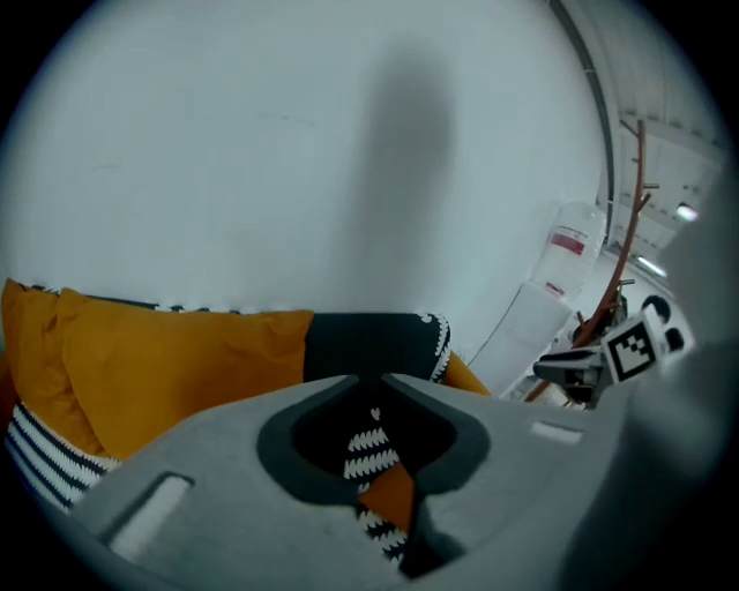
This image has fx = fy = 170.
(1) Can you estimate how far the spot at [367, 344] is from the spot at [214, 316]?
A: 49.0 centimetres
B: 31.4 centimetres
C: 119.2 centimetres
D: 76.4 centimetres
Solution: B
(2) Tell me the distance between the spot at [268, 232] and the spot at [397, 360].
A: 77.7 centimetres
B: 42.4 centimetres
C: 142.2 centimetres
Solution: B
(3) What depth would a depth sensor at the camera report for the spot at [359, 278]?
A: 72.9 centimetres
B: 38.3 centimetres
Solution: B
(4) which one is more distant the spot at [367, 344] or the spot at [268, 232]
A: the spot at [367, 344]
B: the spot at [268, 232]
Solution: A
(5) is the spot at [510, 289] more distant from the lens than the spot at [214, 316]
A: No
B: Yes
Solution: B
